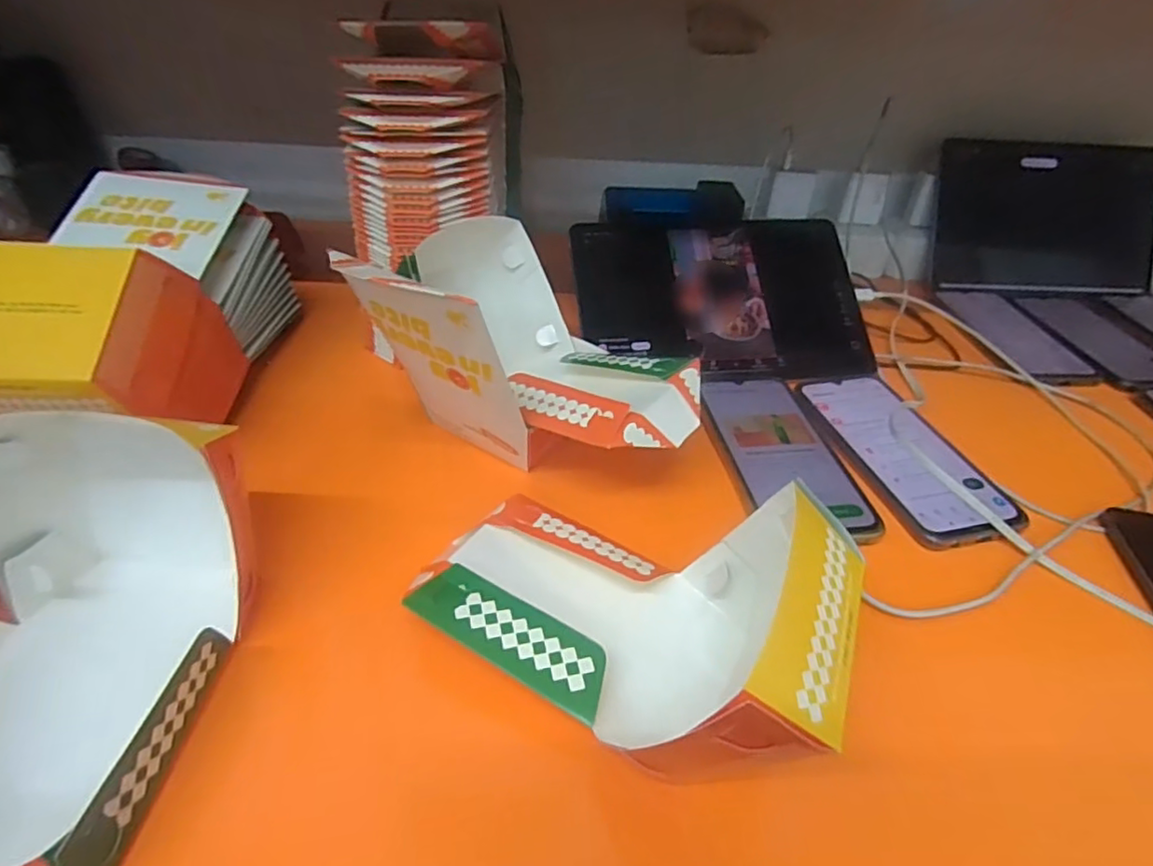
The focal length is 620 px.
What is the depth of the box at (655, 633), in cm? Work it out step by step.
Edges: (404, 604), (863, 580)
True size across the view: about 21.4 cm
Size in pixels = sqrt((863 - 404)^2 + (604 - 580)^2) = 460 px
Depth = focal length * true size / size in pixels = 620 * 21.4 / 460 = 28.8 cm
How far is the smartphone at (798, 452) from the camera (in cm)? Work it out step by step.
Edges: (745, 379), (863, 542)
True size across the view: about 14.6 cm
Size in pixels = sqrt((863 - 745)^2 + (542 - 379)^2) = 201 px
Depth = focal length * true size / size in pixels = 620 * 14.6 / 201 = 45.0 cm
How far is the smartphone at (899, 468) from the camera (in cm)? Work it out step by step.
Edges: (814, 382), (986, 540)
True size across the view: about 17.1 cm
Size in pixels = sqrt((986 - 814)^2 + (540 - 382)^2) = 234 px
Depth = focal length * true size / size in pixels = 620 * 17.1 / 234 = 45.3 cm
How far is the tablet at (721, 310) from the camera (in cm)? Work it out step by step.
Edges: (577, 298), (857, 298)
True size across the view: about 24.8 cm
Size in pixels = 857 - 577 = 280 px
Depth = focal length * true size / size in pixels = 620 * 24.8 / 280 = 54.9 cm
